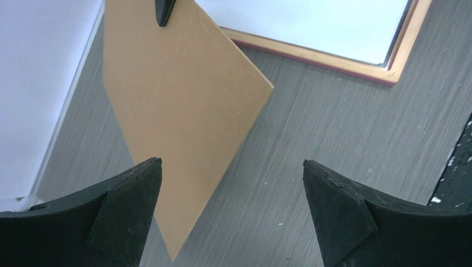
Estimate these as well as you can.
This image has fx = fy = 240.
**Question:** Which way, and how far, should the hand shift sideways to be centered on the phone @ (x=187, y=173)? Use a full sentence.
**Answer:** I can't find the phone in this picture.

